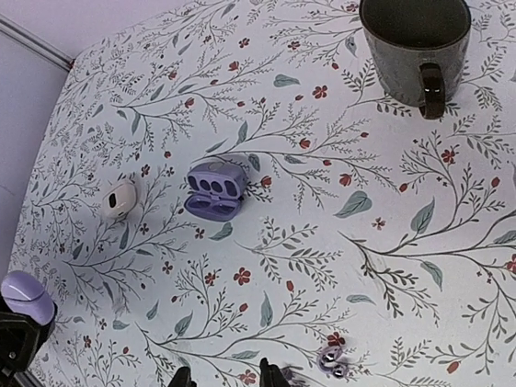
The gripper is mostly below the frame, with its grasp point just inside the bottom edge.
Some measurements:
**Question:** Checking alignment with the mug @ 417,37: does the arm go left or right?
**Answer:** Right.

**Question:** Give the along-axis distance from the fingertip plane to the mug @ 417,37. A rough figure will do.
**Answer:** About 20 cm.

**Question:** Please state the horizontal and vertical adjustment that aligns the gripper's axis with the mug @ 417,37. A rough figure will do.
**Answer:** Right 18 cm, then up 15 cm.

